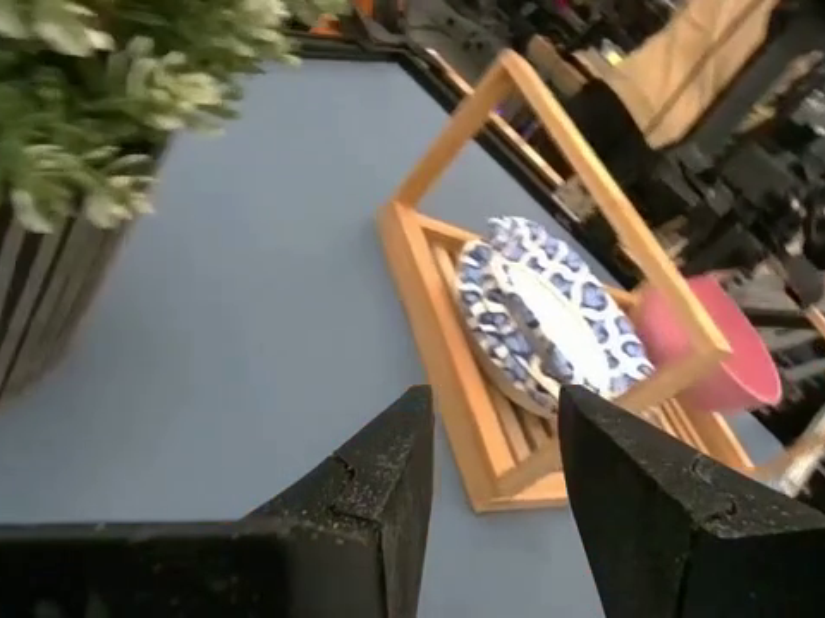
* **pre-approach gripper alignment for the striped-pot plant at x=50, y=88 (mm):** 92 to the left, then 60 up
* **the striped-pot plant at x=50, y=88 depth from viewpoint (mm):** 113
